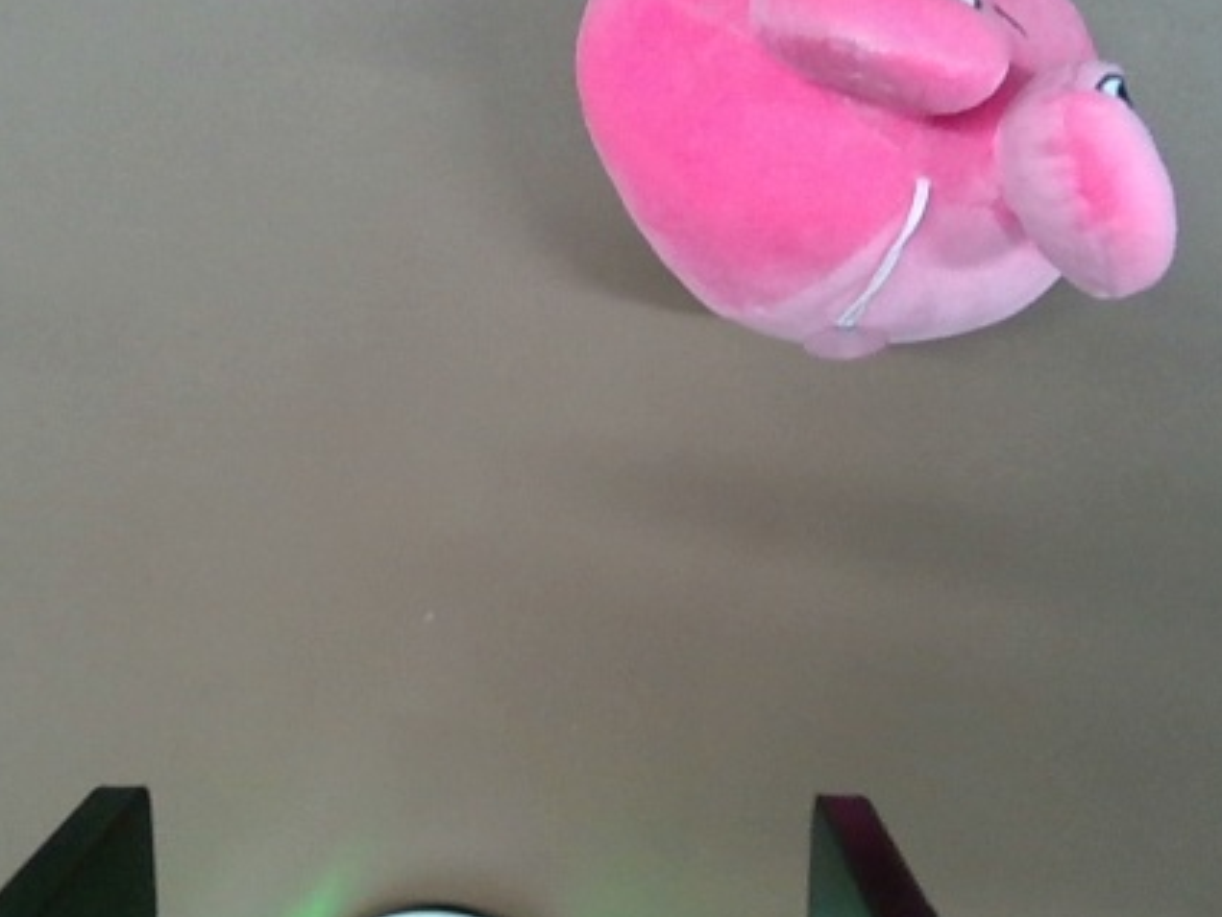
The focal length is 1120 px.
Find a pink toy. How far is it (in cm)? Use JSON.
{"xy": [863, 125], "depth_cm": 30.3}
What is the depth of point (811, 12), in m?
0.264
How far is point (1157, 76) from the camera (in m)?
0.429
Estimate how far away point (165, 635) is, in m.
0.546
